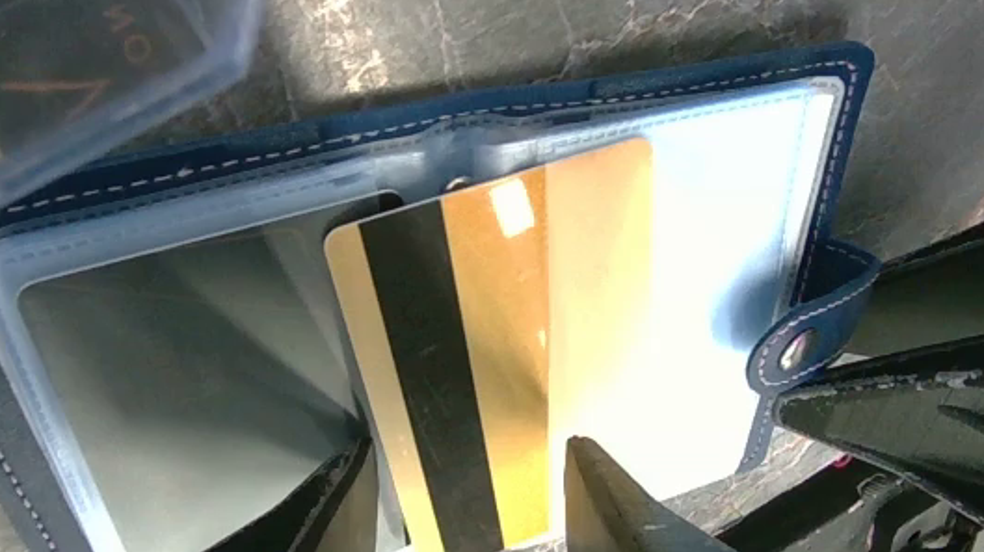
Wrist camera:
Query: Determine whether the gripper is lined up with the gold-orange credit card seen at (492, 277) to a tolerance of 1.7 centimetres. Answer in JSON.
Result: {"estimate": false}
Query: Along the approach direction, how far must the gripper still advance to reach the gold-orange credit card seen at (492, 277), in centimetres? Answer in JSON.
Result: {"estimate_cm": 1.3}
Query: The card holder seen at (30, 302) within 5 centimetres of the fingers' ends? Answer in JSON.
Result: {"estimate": false}
